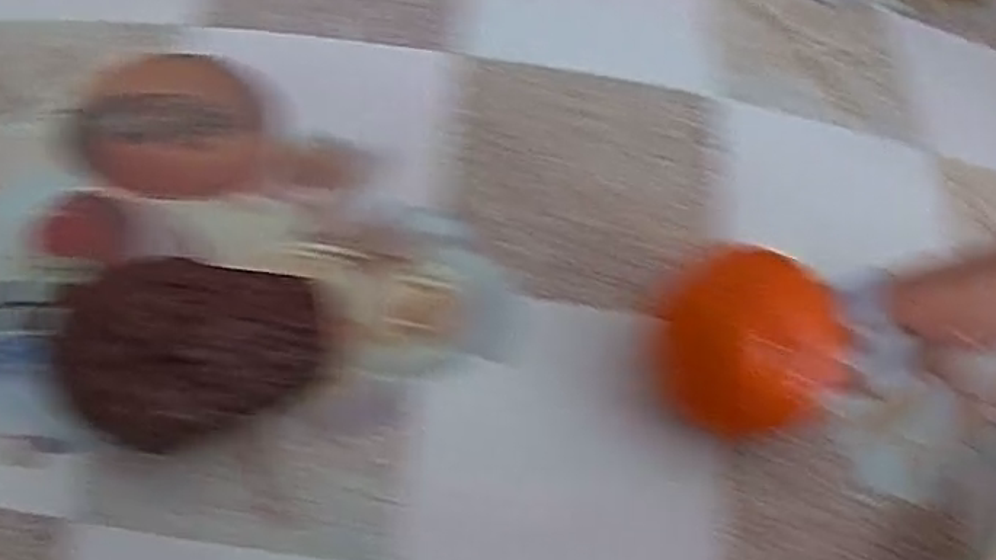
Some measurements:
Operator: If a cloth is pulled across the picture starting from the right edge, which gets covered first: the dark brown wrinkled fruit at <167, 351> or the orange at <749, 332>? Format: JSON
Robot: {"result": "the orange"}
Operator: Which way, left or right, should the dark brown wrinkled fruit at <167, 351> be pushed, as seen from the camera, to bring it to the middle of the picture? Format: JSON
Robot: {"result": "right"}
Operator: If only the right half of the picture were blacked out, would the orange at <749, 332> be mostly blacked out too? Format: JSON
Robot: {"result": "yes"}
